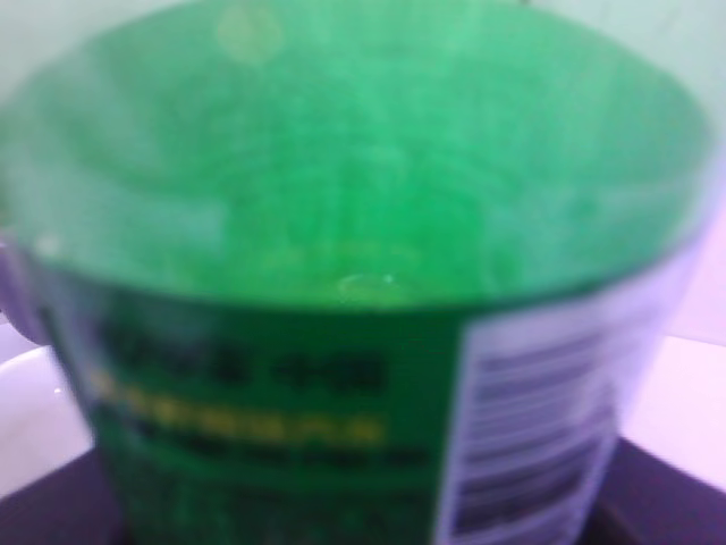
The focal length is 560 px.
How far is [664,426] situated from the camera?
270 mm
